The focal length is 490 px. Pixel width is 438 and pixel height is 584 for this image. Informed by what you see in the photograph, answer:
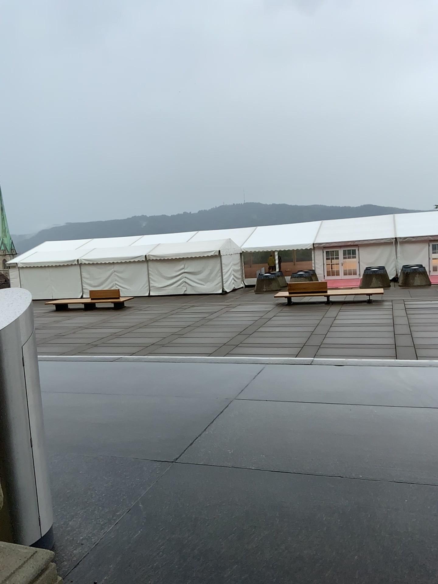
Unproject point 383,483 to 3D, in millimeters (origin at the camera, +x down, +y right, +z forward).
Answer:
(1116, 943, 2812)

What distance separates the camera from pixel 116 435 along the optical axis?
3.76m

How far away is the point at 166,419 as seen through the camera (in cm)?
403

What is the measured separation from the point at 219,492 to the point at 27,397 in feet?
4.12

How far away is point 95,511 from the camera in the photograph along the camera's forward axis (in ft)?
8.84

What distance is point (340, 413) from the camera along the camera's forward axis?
401 centimetres

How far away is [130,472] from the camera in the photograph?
315cm

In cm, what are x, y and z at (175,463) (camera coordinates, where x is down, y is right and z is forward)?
(115, -29, 324)

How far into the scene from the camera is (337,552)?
7.26 ft

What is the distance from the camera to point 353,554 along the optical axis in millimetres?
2191

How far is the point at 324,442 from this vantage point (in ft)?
11.3

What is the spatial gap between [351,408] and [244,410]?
902 millimetres

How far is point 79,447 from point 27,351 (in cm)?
161

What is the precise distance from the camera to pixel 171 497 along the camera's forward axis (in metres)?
2.79

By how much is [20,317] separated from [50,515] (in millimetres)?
991

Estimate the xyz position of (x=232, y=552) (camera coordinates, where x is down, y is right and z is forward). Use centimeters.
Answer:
(122, 6, 226)
